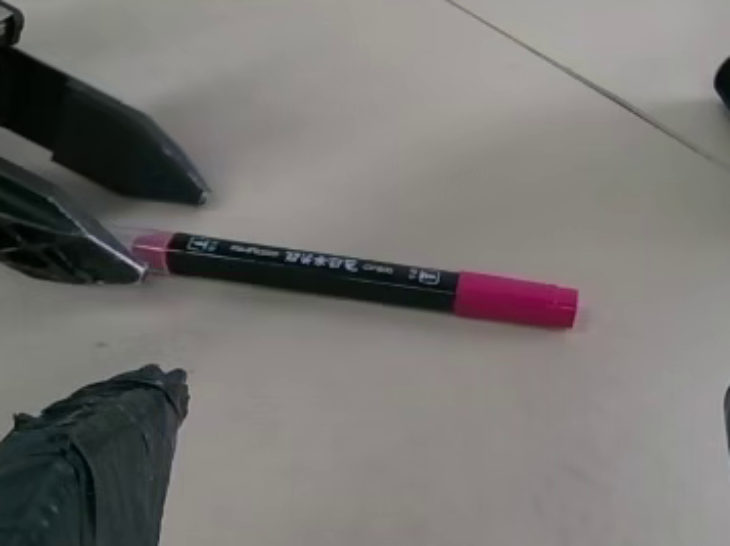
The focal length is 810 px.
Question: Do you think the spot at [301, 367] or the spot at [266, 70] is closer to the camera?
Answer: spot at [301, 367]

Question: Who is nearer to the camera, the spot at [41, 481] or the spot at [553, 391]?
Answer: spot at [41, 481]

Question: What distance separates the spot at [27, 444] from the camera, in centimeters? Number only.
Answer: 7.2

